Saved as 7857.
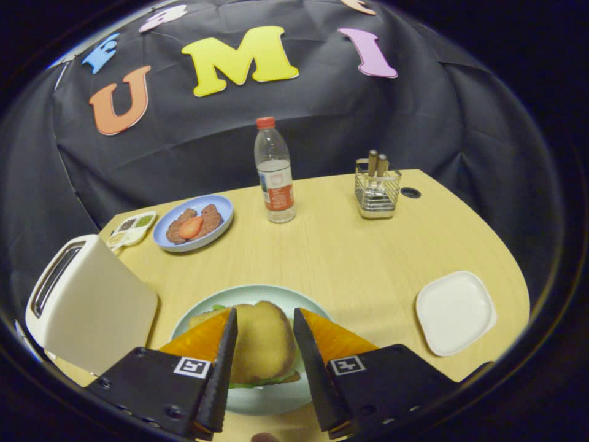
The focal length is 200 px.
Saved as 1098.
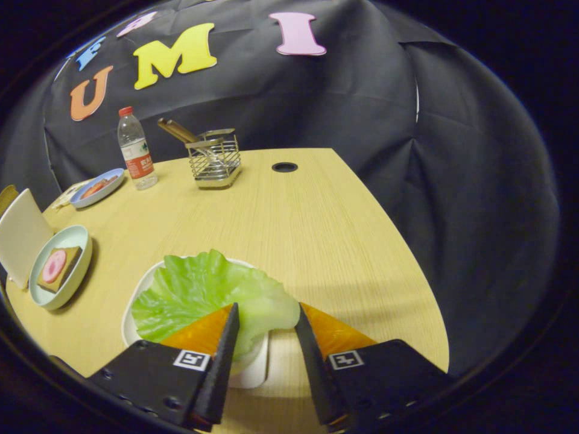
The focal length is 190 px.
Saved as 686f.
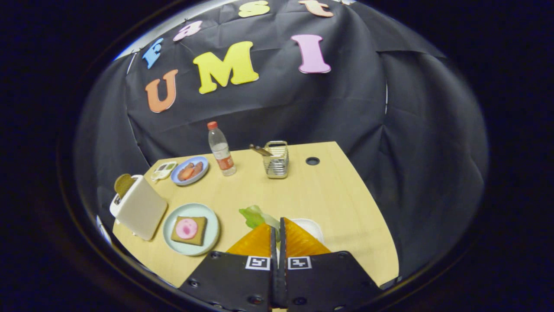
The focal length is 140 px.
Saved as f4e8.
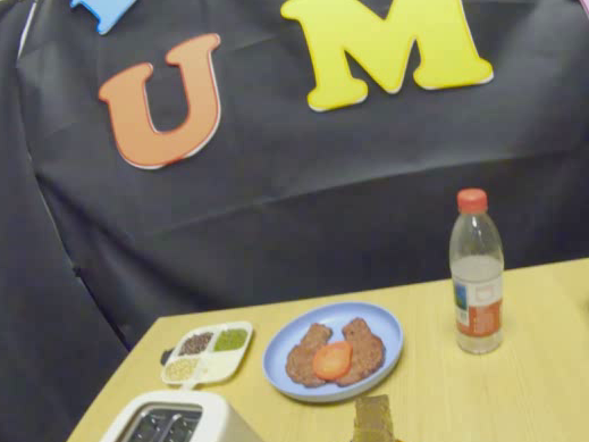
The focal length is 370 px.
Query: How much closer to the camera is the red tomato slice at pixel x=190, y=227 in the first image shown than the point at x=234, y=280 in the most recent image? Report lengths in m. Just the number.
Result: 0.445
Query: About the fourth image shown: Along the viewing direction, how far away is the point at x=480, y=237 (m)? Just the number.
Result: 0.358
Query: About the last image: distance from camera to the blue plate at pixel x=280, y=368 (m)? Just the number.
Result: 0.489
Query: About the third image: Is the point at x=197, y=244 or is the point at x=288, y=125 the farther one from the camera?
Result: point at x=288, y=125
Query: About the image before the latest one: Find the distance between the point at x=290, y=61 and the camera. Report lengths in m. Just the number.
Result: 0.539
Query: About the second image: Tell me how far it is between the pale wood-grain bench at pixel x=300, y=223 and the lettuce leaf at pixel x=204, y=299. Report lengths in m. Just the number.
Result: 0.161
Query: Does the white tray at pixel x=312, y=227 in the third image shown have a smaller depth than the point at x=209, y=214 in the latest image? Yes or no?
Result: yes
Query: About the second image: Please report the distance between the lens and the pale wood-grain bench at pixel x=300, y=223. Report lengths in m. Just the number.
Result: 0.256
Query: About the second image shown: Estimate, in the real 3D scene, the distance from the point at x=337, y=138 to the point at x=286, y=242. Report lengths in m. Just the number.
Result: 0.582
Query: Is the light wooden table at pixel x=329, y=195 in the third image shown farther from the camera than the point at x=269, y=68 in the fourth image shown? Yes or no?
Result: no
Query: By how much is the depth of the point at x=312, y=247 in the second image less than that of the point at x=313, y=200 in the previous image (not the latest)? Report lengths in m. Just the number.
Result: 0.150
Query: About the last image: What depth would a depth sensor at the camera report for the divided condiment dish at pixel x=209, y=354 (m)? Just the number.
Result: 0.576
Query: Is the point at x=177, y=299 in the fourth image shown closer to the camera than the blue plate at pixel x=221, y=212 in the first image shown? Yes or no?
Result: no
